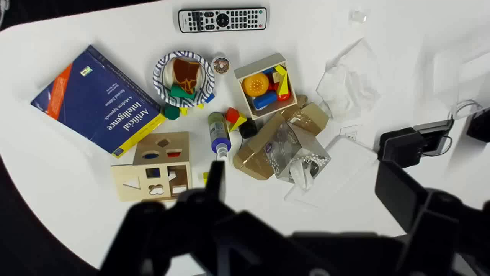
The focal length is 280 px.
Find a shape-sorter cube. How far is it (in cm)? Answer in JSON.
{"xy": [179, 143], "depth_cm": 75.5}
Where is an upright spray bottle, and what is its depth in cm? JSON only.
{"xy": [218, 131], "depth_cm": 71.0}
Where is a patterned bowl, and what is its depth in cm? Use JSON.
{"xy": [160, 72], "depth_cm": 66.2}
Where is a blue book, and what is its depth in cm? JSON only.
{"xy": [99, 99], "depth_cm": 65.4}
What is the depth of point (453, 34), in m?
0.827
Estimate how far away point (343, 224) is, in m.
1.258
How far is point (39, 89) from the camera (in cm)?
66.6
